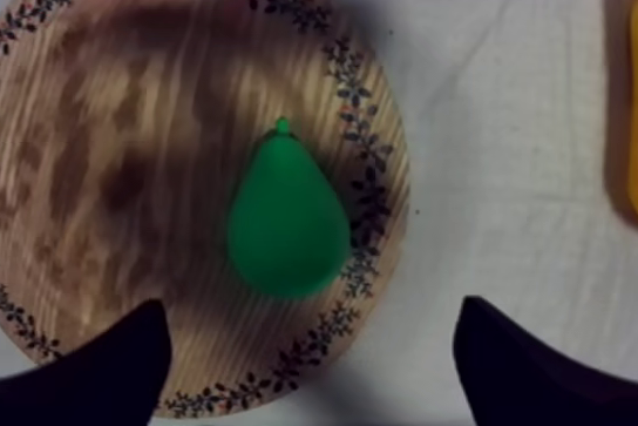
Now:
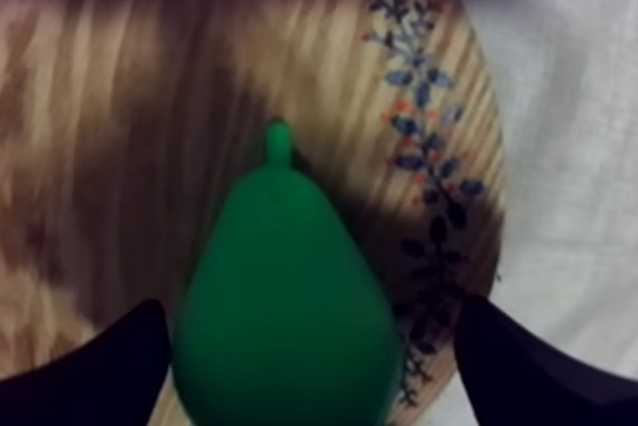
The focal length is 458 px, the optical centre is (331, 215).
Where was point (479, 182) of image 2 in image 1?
[390, 146]
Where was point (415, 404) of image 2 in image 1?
[371, 294]
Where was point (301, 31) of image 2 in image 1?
[294, 72]
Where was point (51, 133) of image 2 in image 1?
[153, 125]
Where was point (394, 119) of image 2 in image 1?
[342, 114]
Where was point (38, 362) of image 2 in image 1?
[118, 280]
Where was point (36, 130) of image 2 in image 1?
[144, 124]
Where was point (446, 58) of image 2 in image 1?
[367, 81]
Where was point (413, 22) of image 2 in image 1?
[349, 65]
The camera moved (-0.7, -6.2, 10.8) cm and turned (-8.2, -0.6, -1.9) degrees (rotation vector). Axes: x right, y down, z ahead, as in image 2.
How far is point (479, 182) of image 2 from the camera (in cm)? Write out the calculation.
In image 1: (390, 146)
Lens distortion: small
With the camera's turn undone = (390, 146) rotated by (8.2, 0.6, 1.9) degrees = (400, 79)
Shift in y = 79 - 182 = -103 px
Pixels from centre = 79 - 215 = -136 px
Depth = (focal length * move down - pixels from centre * move ahead) / shift = (458 * (-6.2) - (-136) * 10.8) / (-103) = (-2839.6 - (-1468.8)) / (-103) = -1370.8 / (-103) = 13.3 cm
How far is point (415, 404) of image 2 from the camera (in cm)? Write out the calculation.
In image 1: (371, 294)
Lens distortion: too large to triangulate
Depth by eye ~ 15.9 cm
